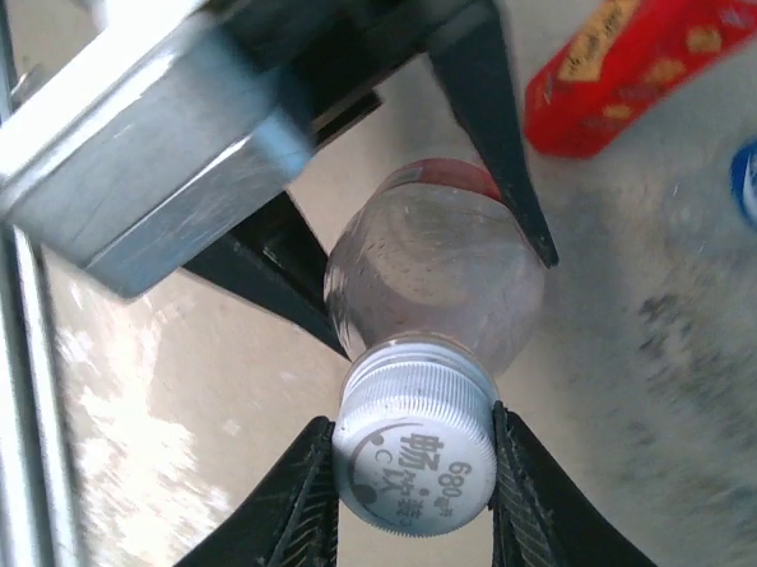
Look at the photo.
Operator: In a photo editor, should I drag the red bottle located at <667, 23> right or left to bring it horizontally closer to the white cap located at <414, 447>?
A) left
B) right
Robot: A
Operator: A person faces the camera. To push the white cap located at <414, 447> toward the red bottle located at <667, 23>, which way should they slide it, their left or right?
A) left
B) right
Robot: A
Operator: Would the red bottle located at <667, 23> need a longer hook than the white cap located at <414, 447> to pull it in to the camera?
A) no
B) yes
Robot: B
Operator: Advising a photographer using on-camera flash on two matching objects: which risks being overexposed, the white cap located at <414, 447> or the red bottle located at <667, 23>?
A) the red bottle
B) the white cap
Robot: B
